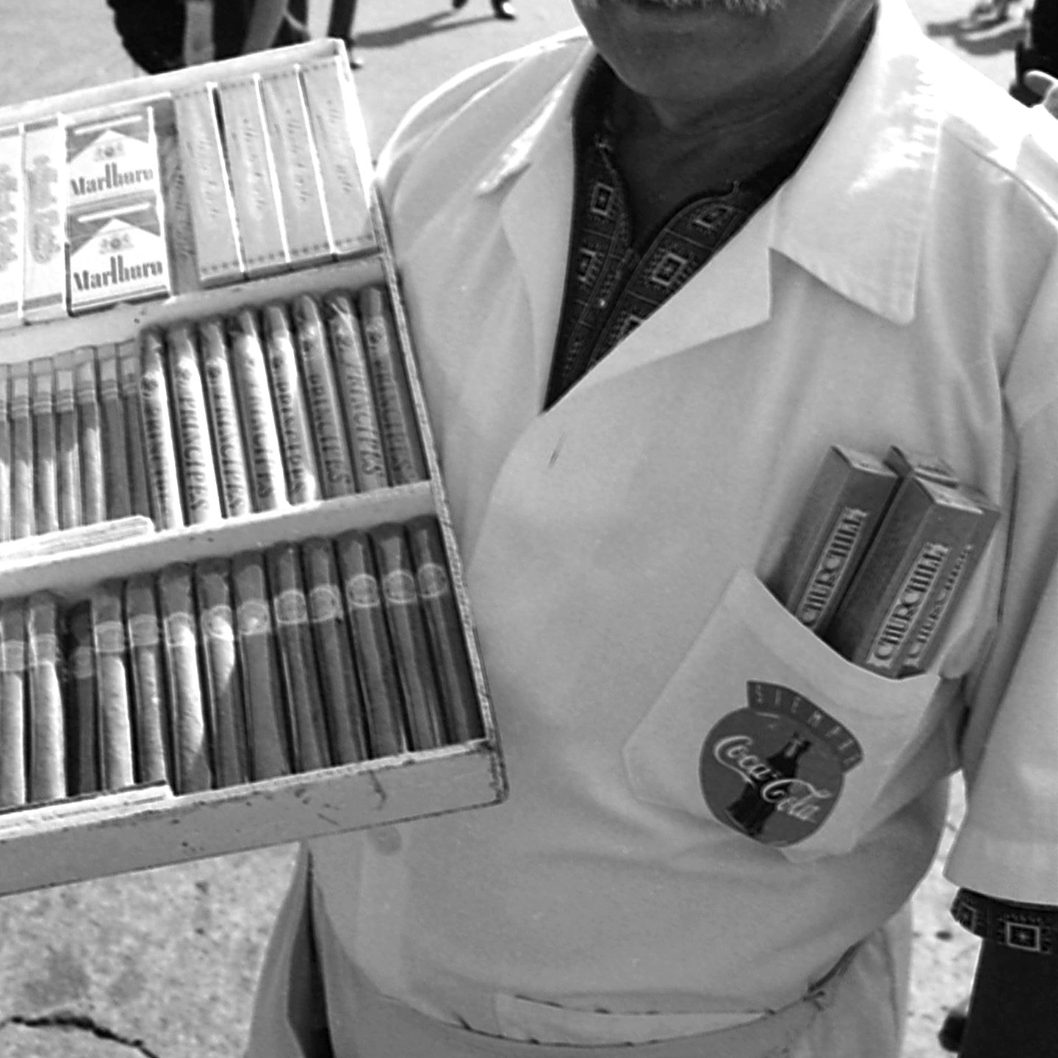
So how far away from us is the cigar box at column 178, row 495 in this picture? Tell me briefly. 1118 mm.
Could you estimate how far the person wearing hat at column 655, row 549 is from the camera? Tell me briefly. Maybe 1030 mm.
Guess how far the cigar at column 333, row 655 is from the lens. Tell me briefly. Looks like 1030 mm.
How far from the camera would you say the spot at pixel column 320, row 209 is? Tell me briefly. Estimated at 1221 mm.
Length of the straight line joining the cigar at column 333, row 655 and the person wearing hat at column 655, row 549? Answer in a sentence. The distance is about 167 mm.
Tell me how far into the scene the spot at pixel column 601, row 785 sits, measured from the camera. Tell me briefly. About 1054 mm from the camera.
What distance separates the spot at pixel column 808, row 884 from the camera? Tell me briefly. About 1080 mm from the camera.
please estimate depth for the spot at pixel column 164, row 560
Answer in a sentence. It's roughly 1094 mm from the lens.
